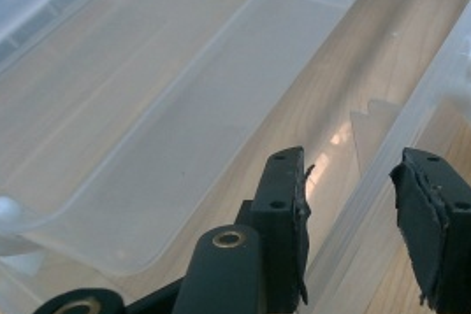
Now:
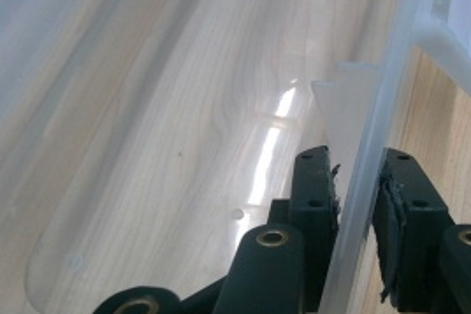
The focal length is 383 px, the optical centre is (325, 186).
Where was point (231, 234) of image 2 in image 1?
hidden
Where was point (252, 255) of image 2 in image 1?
on the gripper
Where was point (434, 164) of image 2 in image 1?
out of view
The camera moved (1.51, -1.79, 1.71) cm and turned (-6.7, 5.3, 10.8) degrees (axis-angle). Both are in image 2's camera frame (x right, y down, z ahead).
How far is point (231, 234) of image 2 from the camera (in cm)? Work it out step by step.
In image 1: hidden, so can't triangulate
Depth by eye ≈ 18.8 cm
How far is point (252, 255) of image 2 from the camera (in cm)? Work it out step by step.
In image 1: it moves with the camera, so can't triangulate
Depth by eye ≈ 7.2 cm
